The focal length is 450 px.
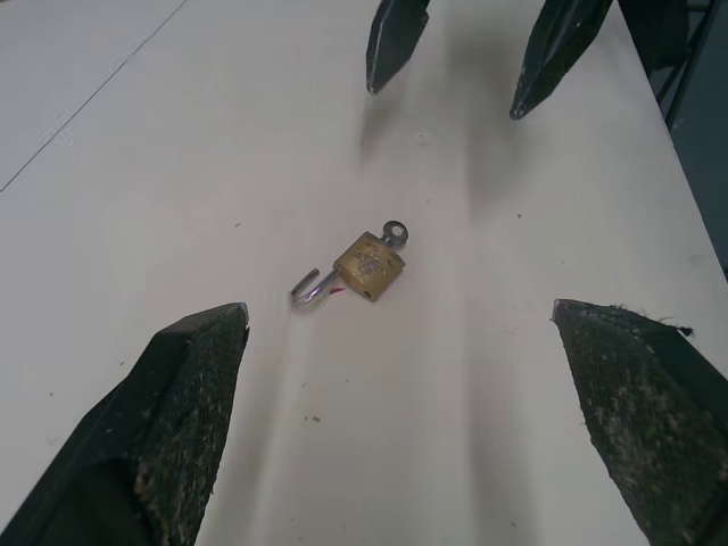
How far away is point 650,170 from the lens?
0.721 feet

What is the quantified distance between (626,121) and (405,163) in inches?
4.86

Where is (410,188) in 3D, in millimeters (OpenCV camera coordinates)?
(23, -44, 227)

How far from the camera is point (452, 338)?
177 millimetres

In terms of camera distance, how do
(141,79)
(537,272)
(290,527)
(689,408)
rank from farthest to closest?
1. (141,79)
2. (537,272)
3. (290,527)
4. (689,408)

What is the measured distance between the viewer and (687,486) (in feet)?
0.20

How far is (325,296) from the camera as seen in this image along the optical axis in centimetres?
19.4

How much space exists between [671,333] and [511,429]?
0.303 feet

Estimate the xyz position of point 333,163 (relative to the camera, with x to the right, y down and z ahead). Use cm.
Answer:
(-1.7, -6.0, 24.3)

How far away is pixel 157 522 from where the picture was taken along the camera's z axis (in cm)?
6.1

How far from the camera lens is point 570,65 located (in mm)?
163

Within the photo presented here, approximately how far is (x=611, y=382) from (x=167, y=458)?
0.07 meters

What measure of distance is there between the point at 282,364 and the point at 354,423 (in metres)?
0.04

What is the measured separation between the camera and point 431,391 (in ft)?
0.54

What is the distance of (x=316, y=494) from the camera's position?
148 millimetres

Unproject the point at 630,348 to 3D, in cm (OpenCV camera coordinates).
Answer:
(4.4, 1.2, 7.4)

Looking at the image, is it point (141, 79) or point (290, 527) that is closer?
point (290, 527)

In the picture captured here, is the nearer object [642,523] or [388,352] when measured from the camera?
[642,523]

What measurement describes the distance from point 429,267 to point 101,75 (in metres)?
0.30

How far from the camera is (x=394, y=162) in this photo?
0.786 feet

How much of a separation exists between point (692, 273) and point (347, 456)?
158mm

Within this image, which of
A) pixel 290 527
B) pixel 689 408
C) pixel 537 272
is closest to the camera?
pixel 689 408

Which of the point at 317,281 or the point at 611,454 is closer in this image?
the point at 611,454
